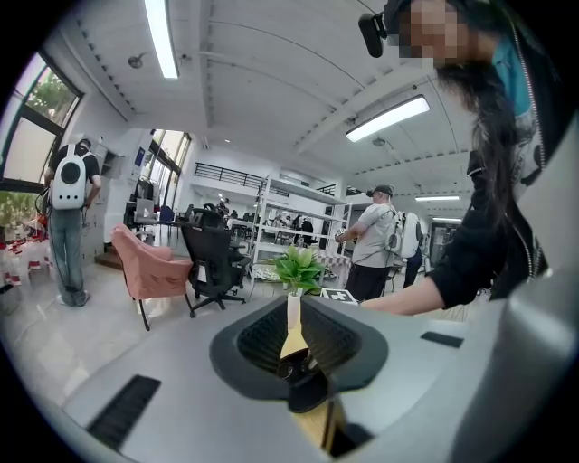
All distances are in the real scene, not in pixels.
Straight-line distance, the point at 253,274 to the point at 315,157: two hundred ninety-four centimetres.
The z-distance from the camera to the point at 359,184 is three hundred ninety centimetres.
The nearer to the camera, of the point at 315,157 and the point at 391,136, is the point at 391,136.
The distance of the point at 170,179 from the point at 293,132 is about five hundred fifty-one centimetres.
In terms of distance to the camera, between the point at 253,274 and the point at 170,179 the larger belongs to the point at 170,179.
